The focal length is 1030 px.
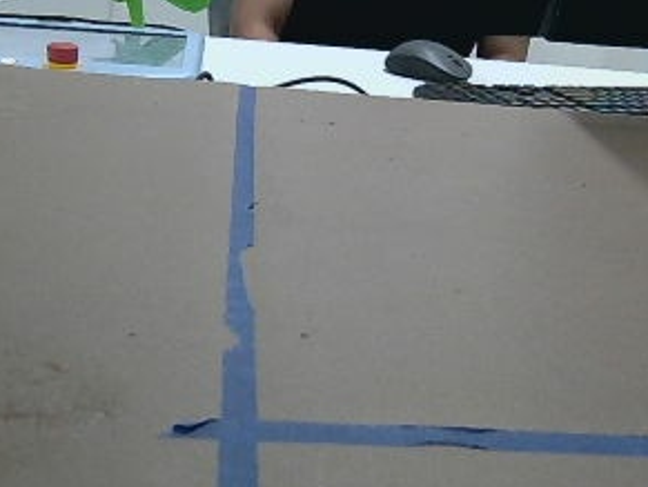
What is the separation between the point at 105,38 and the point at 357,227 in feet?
2.381

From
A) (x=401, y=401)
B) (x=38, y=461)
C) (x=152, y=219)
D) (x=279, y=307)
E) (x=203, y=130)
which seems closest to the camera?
(x=38, y=461)

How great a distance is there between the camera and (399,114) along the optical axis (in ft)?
2.029

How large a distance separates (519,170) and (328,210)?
0.438 ft

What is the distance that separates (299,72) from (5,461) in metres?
0.956

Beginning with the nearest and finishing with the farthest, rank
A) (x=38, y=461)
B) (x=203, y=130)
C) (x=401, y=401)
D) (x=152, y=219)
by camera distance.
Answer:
(x=38, y=461)
(x=401, y=401)
(x=152, y=219)
(x=203, y=130)

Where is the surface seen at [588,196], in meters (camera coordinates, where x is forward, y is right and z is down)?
(0.509, 0.131, -0.023)

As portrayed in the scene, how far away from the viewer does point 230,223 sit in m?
0.424

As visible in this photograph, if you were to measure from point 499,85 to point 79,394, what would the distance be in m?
0.892

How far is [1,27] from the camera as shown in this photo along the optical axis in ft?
3.574

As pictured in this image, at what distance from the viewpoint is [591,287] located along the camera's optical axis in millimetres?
399

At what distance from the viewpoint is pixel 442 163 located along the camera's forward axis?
0.536 metres

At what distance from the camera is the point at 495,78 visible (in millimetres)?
1229

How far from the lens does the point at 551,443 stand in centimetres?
29.1

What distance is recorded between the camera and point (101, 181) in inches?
18.02

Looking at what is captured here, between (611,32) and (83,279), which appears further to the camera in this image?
(611,32)

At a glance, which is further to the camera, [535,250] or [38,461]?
[535,250]

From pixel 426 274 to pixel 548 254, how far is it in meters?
0.064

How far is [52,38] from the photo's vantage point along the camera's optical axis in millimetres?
1067

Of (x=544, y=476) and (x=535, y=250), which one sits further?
(x=535, y=250)

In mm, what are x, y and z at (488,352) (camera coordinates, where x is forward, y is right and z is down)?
(340, 54, 36)

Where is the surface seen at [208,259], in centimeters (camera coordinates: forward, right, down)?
(38.8, -4.3, 0.6)

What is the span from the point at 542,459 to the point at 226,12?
1.450 m
